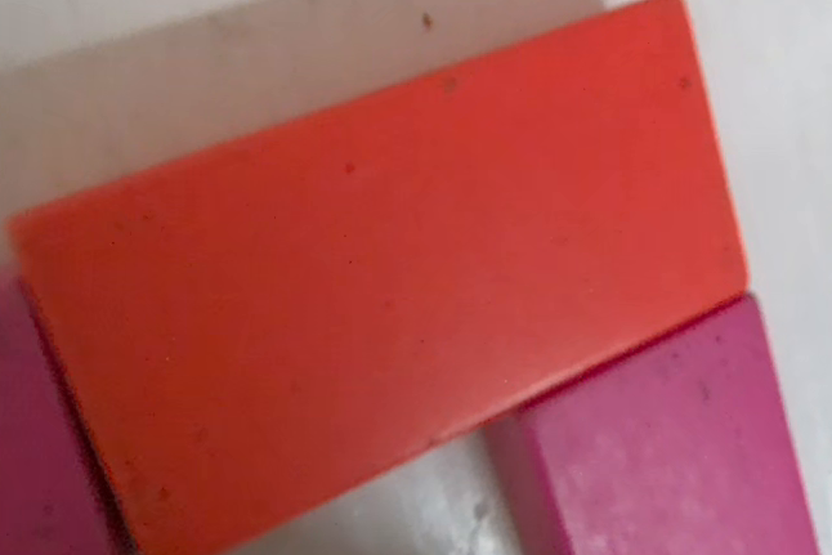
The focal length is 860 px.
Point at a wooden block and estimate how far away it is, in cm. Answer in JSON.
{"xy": [318, 292], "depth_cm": 7.1}
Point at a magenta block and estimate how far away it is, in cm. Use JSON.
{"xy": [644, 464], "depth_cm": 8.4}
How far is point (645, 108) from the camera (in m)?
0.08
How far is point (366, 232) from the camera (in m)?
0.07
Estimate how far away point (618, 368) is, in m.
0.08
